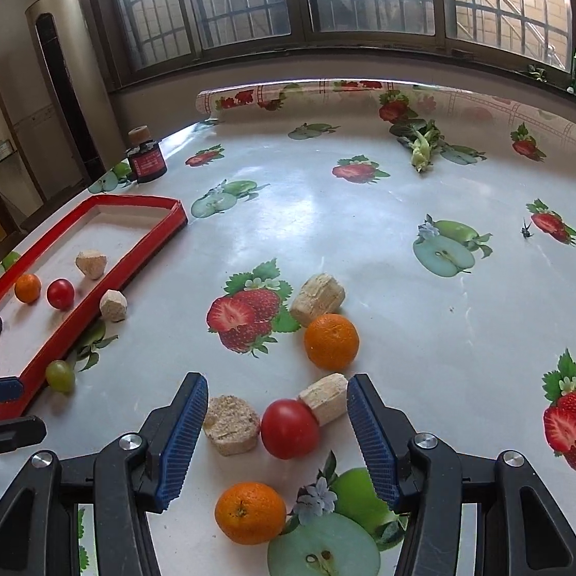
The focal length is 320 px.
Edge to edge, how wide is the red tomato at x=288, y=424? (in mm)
30
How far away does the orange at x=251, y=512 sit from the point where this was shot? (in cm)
12.3
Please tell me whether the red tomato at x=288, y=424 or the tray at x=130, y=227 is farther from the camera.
tray
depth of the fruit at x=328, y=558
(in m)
0.122
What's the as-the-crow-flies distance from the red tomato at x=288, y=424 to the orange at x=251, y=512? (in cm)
5.0
